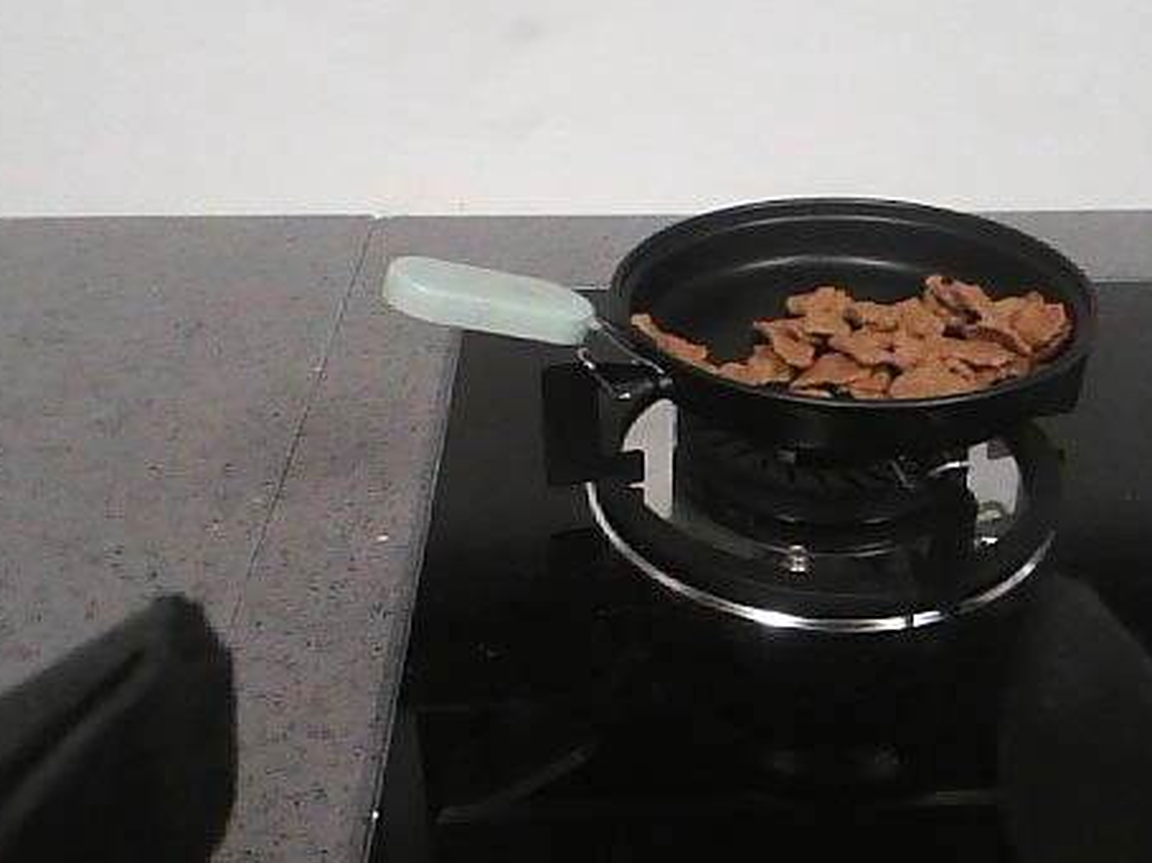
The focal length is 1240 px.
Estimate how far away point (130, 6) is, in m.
0.639
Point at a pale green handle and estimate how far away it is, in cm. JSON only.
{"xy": [458, 295], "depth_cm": 36.3}
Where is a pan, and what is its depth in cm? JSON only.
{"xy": [721, 270], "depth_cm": 48.6}
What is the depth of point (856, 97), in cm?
68.0
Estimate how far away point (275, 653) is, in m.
0.407
